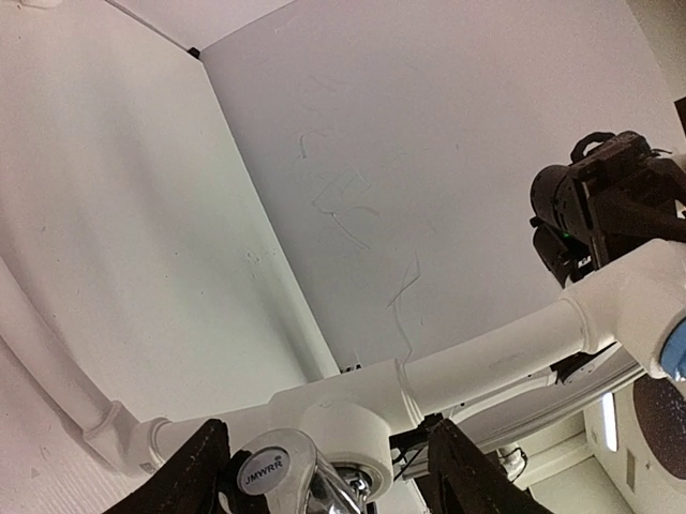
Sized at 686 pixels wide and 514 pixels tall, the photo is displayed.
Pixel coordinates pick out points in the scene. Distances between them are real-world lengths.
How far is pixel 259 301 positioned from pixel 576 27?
831 mm

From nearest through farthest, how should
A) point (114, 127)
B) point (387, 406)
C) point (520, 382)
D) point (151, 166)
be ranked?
point (387, 406), point (114, 127), point (151, 166), point (520, 382)

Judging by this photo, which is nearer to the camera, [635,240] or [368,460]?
[368,460]

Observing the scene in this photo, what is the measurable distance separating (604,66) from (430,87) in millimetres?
410

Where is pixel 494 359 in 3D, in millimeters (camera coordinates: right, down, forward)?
(64, 43, 131)

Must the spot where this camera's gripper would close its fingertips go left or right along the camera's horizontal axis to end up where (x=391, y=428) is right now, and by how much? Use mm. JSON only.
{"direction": "right", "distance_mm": 23}

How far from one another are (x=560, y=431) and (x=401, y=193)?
408.9 centimetres

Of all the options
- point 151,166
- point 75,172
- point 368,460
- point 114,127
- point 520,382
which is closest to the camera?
point 368,460

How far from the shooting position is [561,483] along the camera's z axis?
282.7 cm

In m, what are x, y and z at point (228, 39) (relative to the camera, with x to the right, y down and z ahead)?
(-0.221, -0.446, 0.661)

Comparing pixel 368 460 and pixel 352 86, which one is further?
pixel 352 86

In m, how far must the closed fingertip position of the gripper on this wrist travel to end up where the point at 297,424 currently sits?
0.049

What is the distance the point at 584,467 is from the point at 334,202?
167.91 inches

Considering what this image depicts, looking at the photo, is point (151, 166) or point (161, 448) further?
point (151, 166)

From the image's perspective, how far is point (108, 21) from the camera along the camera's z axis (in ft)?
1.113

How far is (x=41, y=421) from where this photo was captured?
13.9 cm

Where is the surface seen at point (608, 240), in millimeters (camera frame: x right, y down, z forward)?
(163, -6, 174)

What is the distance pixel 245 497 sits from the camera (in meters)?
0.071

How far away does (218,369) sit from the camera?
329mm

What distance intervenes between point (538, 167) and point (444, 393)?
639mm

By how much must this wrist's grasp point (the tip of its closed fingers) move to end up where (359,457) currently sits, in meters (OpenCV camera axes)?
(0.009, 0.020, 0.018)

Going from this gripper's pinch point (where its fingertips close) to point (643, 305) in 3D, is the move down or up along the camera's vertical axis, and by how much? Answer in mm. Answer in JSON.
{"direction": "up", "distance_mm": 30}

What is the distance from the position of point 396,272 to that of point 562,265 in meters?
0.403

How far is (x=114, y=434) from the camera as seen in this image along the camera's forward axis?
155mm

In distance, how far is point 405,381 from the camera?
13.7 cm

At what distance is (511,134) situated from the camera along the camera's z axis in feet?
2.032

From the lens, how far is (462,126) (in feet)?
2.073
